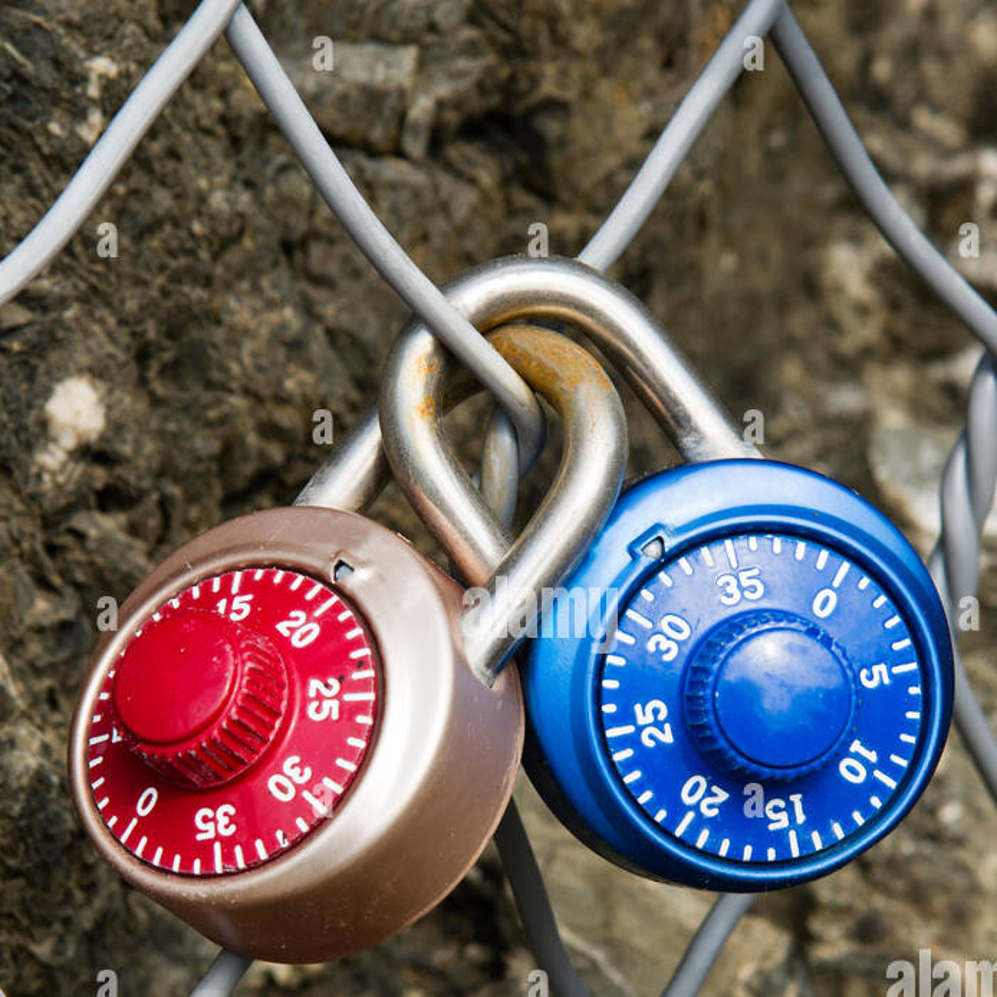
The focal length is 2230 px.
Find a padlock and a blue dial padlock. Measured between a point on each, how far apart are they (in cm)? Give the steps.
Padlock: at (326, 706), depth ≈ 24.7 cm
Blue dial padlock: at (716, 635), depth ≈ 25.4 cm
Gap in the image plane ≈ 4.4 cm
Depth gap = 25.4 − 24.7 = 0.7 cm
Total distance = √(gap in the image plane² + depth gap²) = √(4.4² + 0.7²) = 4.5 cm
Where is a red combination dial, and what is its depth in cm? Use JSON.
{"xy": [233, 721], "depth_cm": 24.3}
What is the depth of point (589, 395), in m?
0.259
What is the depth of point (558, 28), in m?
0.322
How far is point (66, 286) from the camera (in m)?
0.298
